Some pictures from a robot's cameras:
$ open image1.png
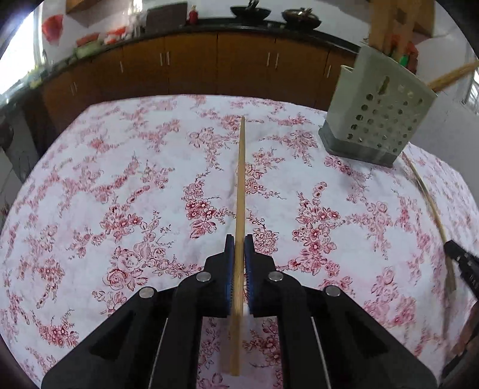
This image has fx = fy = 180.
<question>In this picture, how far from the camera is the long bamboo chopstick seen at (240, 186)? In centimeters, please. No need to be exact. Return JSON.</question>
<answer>{"result_cm": 15}</answer>
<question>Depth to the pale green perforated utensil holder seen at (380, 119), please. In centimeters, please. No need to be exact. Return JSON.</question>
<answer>{"result_cm": 16}</answer>
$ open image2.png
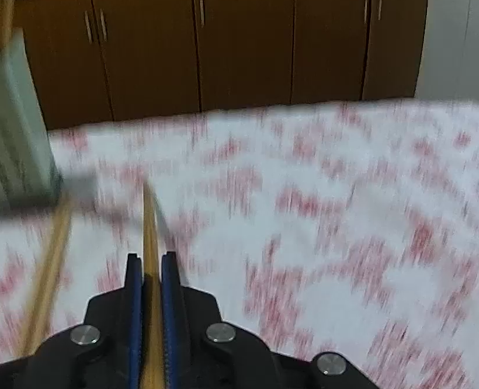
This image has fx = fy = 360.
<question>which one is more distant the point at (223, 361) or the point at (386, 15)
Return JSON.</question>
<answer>{"result": "point at (386, 15)"}</answer>
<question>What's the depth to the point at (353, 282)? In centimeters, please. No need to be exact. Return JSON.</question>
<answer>{"result_cm": 24}</answer>
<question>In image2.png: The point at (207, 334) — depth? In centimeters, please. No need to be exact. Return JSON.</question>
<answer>{"result_cm": 8}</answer>
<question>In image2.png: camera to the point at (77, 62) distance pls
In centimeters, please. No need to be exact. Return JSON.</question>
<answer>{"result_cm": 125}</answer>
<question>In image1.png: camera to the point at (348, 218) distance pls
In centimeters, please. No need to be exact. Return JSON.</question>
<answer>{"result_cm": 15}</answer>
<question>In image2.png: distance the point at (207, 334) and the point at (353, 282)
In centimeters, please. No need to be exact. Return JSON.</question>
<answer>{"result_cm": 19}</answer>
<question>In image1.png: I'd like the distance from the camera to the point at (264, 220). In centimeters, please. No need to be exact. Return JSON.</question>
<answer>{"result_cm": 15}</answer>
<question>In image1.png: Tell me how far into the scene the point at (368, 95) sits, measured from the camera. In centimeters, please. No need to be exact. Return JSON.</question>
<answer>{"result_cm": 14}</answer>
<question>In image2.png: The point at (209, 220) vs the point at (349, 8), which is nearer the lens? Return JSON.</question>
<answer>{"result": "point at (209, 220)"}</answer>
